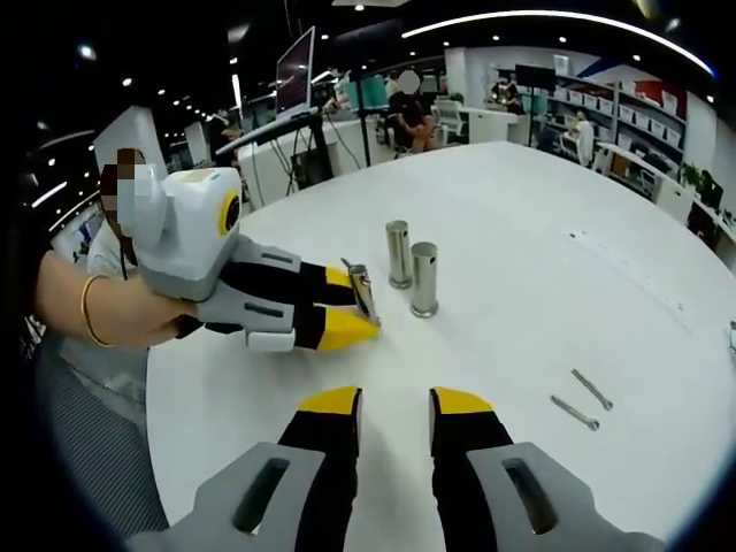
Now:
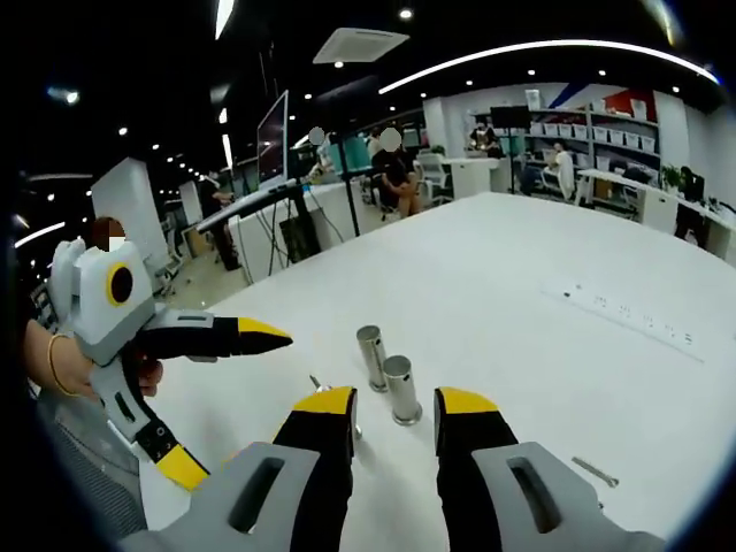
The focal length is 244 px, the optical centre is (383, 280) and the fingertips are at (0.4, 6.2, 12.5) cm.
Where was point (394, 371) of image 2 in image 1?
[421, 252]
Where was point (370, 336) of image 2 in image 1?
[398, 227]
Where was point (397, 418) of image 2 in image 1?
[415, 310]
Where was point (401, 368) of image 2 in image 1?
[428, 251]
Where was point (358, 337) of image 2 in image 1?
[386, 229]
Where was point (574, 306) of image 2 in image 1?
[581, 249]
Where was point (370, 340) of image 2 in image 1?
[398, 231]
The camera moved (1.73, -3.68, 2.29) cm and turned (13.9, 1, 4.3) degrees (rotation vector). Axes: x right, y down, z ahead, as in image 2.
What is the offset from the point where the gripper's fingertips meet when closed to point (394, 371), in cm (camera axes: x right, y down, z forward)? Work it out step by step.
In image 1: (421, 252)
Lens distortion: too large to triangulate
Depth ≈ 14.7 cm
Right of the camera ≈ 0.7 cm
Down from the camera ≈ 5.7 cm
Offset = (right, down, depth) − fingertips = (0.7, 5.7, 14.7) − (0.4, 6.2, 12.5) = (0.3, -0.5, 2.2) cm
Between the fingers? no
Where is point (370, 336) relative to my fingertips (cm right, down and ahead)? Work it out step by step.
In image 1: (398, 227)
Lens distortion: small
Corrected for the turn = (398, 227) rotated by (-13.9, -1, -4.3) degrees = (392, 286)
Shift in y = 286 − 336 = -50 px
Pixels from centre = 286 − 280 = 6 px
Depth = (focal length × move down − pixels from centre × move ahead) ÷ shift = (244 × (-3.68) − 6 × 2.29) ÷ (-50) = (-897.92 − 13.74) ÷ (-50) = -911.66 ÷ (-50) = 18.2 cm
Right of the camera = (x − centre x) × depth ÷ focal length = (370 − 383) × 18.2 ÷ 244 = -1.0 cm
Down from the camera = (y − centre y) × depth ÷ focal length = (336 − 280) × 18.2 ÷ 244 = 4.2 cm
Offset = (right, down, depth) − fingertips = (-1.0, 4.2, 18.2) − (0.4, 6.2, 12.5) = (-1.4, -2.0, 5.7) cm
Between the fingers? no
